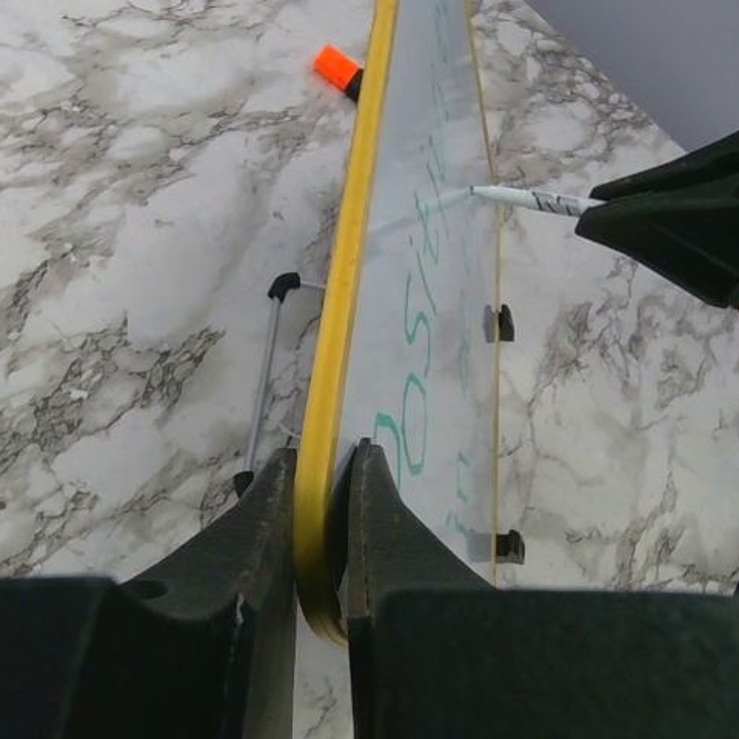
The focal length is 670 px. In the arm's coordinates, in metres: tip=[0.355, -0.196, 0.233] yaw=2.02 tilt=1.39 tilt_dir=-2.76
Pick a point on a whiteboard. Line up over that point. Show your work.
Whiteboard: at (404, 376)
Going straight down, the gripper lands at: (326, 461)
Gap right in the image ~ 0.027 m
Gap up in the image ~ 0.036 m
Image right, in the arm's axes = (cos(yaw), sin(yaw)) = (cos(2.02), sin(2.02)) = (-0.434, 0.901)
Image up, in the arm's axes = (-sin(yaw), cos(yaw)) = (-0.901, -0.434)
Move = gap right * image right + gap up * image up = 0.027 * (-0.434, 0.901) + 0.036 * (-0.901, -0.434) = (-0.044, 0.009) m
Goal = tip + move = (0.355, -0.196) + (-0.044, 0.009) = (0.311, -0.187) m
Distance to move = sqrt((-0.044)**2 + 0.009**2) = 0.045 m
Lined up before the move (within 0.02 m)? 0.045 >= 0.02, so no
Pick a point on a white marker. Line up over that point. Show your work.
White marker: at (571, 203)
Going straight down, the gripper lands at: (326, 461)
Gap right in the image ~ 0.149 m
Gap up in the image ~ 0.184 m
Image right, in the arm's axes = (cos(yaw), sin(yaw)) = (cos(2.02), sin(2.02)) = (-0.434, 0.901)
Image up, in the arm's axes = (-sin(yaw), cos(yaw)) = (-0.901, -0.434)
Move = gap right * image right + gap up * image up = 0.149 * (-0.434, 0.901) + 0.184 * (-0.901, -0.434) = (-0.230, 0.054) m
Goal = tip + move = (0.355, -0.196) + (-0.230, 0.054) = (0.125, -0.142) m
Distance to move = sqrt((-0.230)**2 + 0.054**2) = 0.236 m
Lined up before the move (within 0.02 m)? 0.236 >= 0.02, so no
